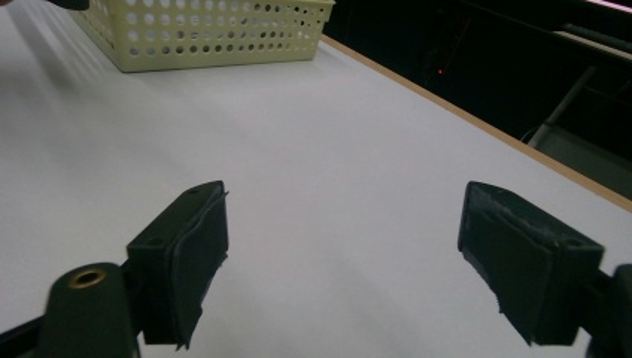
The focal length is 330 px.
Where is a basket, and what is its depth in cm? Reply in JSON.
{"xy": [154, 35], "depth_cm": 31.4}
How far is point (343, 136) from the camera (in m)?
0.327
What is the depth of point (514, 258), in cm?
7.5
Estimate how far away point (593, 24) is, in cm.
129.2
